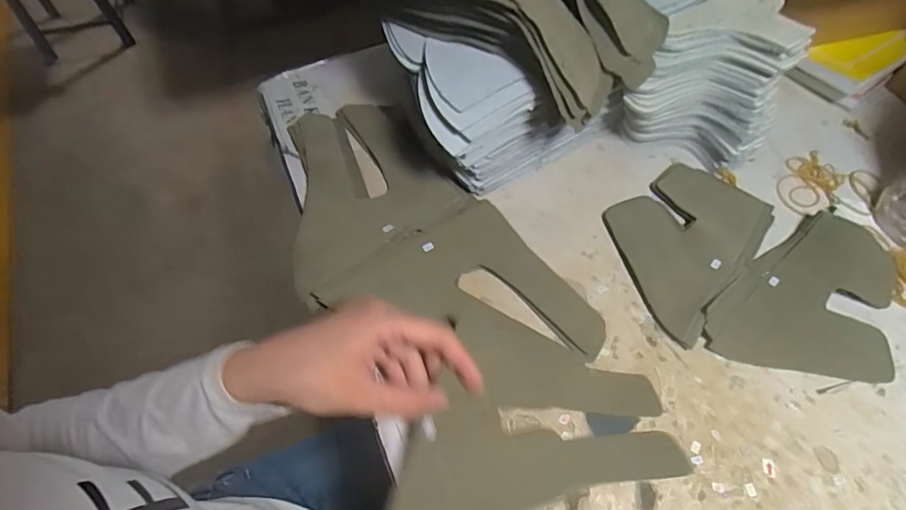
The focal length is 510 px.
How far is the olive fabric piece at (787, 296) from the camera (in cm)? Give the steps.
Edges: (710, 304), (890, 303)
True size ≈ 12.9 cm
Size in the image = √((890 - 710)² + (304 - 303)²) = 180 px
Distance from the camera = focal length × true size / size in the image = 510 × 12.9 / 180 = 36.5 cm
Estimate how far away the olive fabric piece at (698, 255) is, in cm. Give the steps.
Edges: (763, 201), (669, 337)
True size ≈ 12.9 cm
Size in the image = √((763 - 669)² + (337 - 201)²) = 165 px
Distance from the camera = focal length × true size / size in the image = 510 × 12.9 / 165 = 39.9 cm
